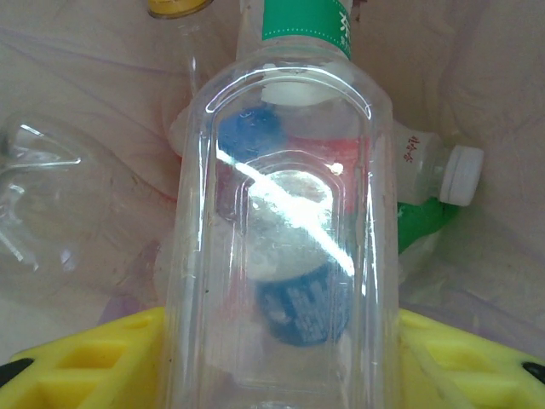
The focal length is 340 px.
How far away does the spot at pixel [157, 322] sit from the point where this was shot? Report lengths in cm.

Roughly 8.0 centimetres.

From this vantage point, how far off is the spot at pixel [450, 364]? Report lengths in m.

I'd estimate 0.072 metres.

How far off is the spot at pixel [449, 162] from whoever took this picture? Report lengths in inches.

It's 8.7 inches away.

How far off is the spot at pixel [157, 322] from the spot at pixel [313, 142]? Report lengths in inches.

Roughly 2.6 inches.

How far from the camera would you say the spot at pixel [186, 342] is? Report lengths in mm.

81 millimetres.

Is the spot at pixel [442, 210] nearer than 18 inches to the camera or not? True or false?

true

